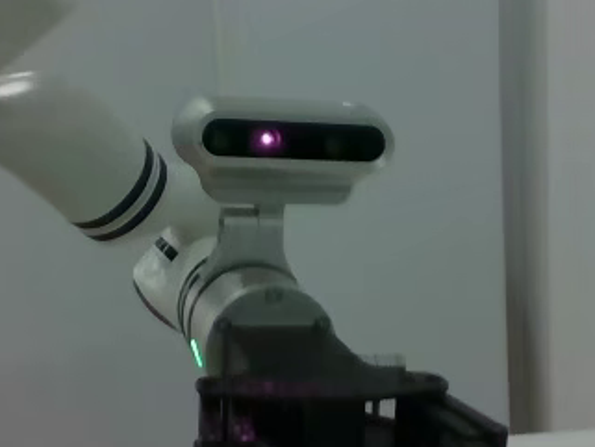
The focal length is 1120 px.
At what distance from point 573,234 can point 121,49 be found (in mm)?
522

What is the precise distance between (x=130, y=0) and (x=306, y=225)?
30.9cm

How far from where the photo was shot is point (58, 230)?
4.161 feet

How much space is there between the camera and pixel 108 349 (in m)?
1.304

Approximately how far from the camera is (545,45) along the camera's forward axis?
3.987 feet

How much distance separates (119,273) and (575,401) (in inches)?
20.97

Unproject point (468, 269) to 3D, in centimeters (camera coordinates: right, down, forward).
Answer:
(19.3, 5.3, 127.4)

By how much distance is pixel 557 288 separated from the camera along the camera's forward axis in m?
1.257

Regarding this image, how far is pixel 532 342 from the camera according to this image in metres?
1.358

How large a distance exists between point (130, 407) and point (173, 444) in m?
0.069

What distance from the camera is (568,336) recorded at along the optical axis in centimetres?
124.5

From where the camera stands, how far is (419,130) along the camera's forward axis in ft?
4.072

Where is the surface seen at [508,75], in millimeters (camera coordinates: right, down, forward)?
(237, -166, 1278)

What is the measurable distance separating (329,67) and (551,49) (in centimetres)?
23.5

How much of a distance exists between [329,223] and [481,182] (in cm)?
17.4

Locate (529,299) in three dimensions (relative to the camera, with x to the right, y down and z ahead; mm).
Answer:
(277, 91, 1347)

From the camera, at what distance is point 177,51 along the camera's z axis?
1218 mm

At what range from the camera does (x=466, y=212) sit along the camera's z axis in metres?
1.260
